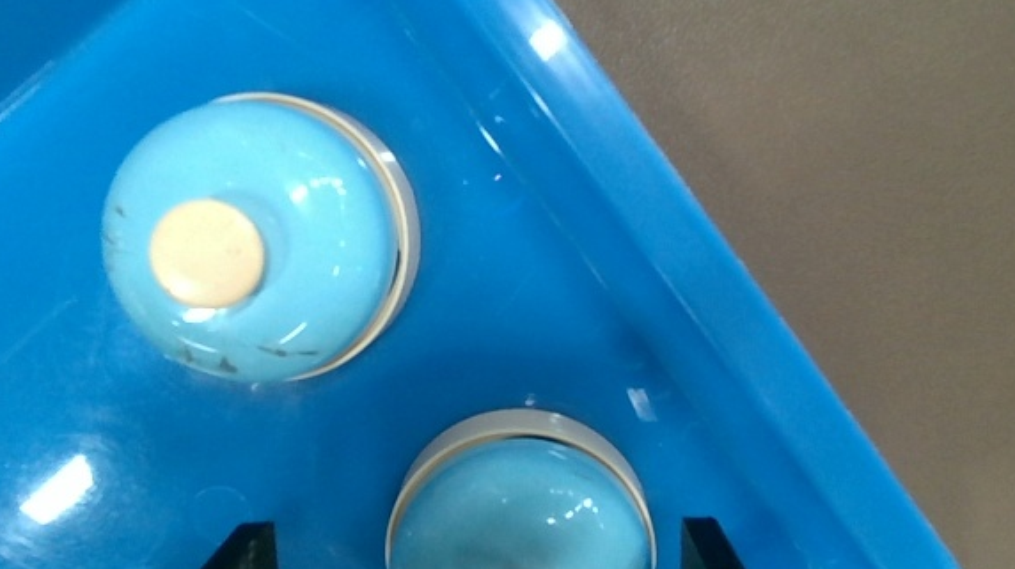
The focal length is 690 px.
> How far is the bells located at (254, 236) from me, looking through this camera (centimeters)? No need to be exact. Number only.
12
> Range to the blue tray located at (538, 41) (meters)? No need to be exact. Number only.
0.13
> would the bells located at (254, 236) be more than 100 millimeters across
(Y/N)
N.
